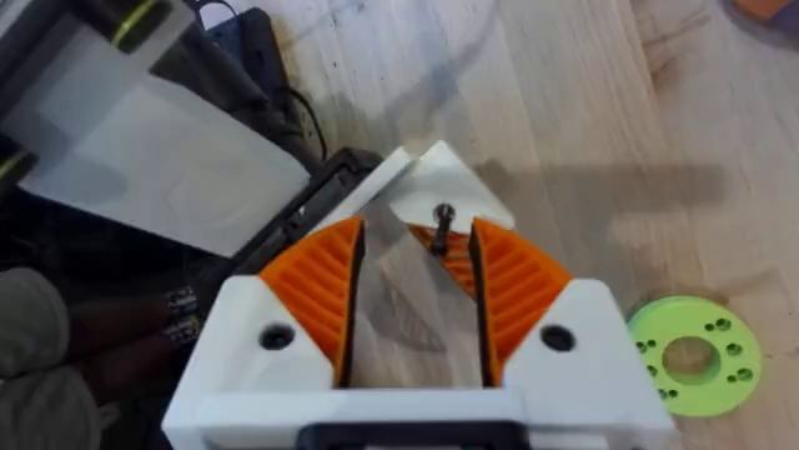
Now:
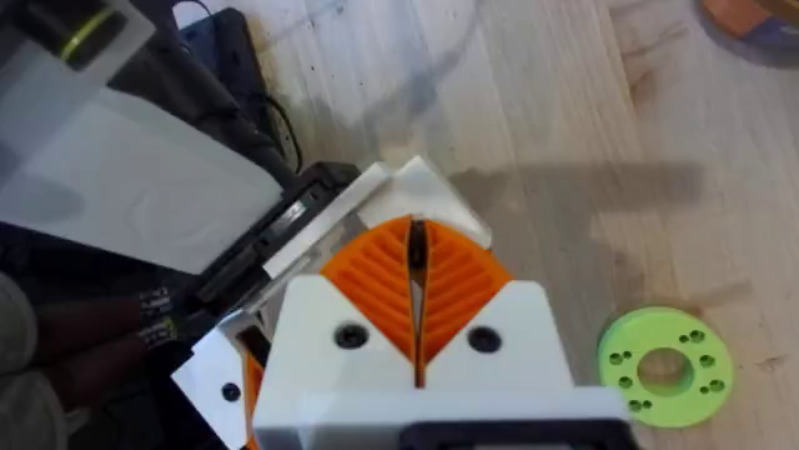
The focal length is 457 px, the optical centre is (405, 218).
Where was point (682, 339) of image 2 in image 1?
[708, 327]
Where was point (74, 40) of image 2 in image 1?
[125, 25]
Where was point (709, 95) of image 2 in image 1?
[733, 81]
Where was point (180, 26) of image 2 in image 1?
[206, 27]
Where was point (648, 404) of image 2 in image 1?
[674, 393]
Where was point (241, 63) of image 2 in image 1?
[266, 61]
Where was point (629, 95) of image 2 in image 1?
[651, 84]
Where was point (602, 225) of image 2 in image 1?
[625, 214]
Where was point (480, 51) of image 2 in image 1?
[499, 44]
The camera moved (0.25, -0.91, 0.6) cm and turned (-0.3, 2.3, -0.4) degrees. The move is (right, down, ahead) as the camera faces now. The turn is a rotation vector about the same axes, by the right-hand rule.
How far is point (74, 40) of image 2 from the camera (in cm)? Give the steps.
Same point in image 1: (125, 25)
Lens distortion: small
Corrected for the turn = (125, 25) rotated by (0.3, -2.3, 0.4) degrees = (100, 15)
Parallax in x = 100 - 74 = 26 px
Pixels from centre = 100 - 405 = -305 px
Depth = (focal length * move right - pixels from centre * move ahead) / parallax = (457 * 0.25 - (-305) * 0.6) / 26 = (114.25 - (-183)) / 26 = 297.25 / 26 = 11.4 cm
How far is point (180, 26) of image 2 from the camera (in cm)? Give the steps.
Same point in image 1: (206, 27)
Lens distortion: small
Corrected for the turn = (206, 27) rotated by (0.3, -2.3, 0.4) degrees = (185, 19)
Parallax in y = 19 - 26 = -7 px, too small to triangulate
Depth by eye ≈ 42.7 cm
